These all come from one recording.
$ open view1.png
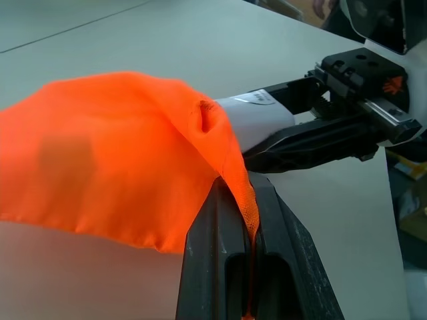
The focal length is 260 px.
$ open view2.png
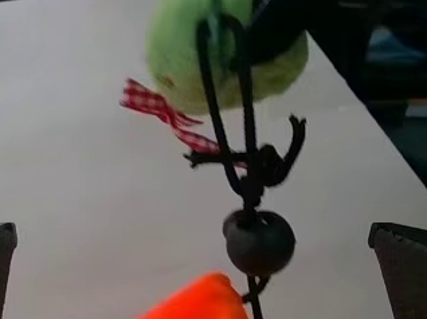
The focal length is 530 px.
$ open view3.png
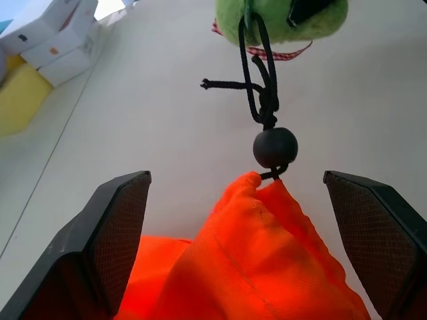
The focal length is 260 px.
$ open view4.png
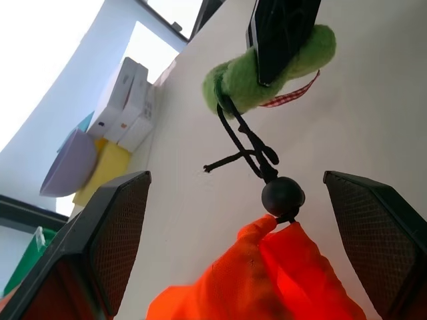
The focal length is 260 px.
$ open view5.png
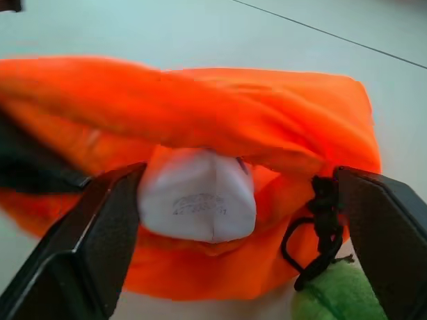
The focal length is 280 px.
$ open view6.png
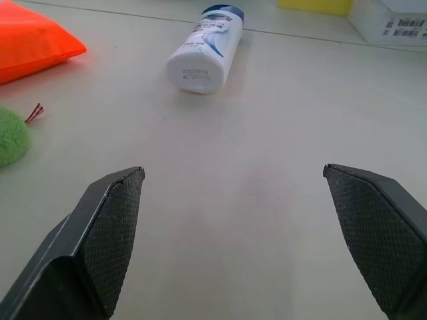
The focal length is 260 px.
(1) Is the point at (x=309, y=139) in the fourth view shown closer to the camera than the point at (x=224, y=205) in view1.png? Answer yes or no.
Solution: no
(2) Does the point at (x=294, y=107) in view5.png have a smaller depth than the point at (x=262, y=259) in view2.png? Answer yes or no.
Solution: yes
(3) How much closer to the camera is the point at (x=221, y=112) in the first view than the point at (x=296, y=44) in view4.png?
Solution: 3.6 cm
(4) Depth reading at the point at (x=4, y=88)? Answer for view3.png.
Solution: 36.2 cm
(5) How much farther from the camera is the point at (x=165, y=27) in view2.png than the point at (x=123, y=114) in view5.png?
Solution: 4.1 cm
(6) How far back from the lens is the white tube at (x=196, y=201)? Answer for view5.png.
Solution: 9.1 cm
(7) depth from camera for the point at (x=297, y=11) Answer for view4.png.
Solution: 12.0 cm
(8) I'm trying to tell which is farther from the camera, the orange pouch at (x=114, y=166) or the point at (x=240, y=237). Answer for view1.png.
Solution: the orange pouch at (x=114, y=166)
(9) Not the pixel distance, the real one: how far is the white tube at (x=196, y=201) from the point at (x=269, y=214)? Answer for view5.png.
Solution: 3.9 cm
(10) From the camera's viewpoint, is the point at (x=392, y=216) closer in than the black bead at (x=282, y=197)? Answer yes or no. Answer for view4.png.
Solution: yes
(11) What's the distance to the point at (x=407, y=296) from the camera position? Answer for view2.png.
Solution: 9.4 cm
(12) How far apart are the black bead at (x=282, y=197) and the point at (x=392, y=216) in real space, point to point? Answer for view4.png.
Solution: 5.3 cm
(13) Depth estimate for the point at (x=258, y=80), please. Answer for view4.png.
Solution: 13.1 cm
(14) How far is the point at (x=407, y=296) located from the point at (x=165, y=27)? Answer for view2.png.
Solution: 7.7 cm
